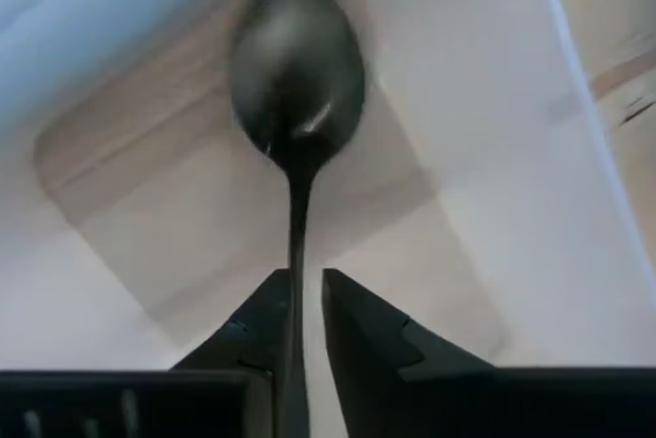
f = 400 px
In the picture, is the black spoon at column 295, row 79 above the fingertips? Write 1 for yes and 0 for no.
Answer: 1
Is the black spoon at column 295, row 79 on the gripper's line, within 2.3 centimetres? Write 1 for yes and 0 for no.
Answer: 0
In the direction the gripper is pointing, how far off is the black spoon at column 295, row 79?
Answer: 0.026 metres
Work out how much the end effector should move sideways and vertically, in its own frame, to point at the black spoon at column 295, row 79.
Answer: 0.004 metres left and 0.054 metres up
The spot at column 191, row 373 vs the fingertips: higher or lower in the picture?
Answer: lower
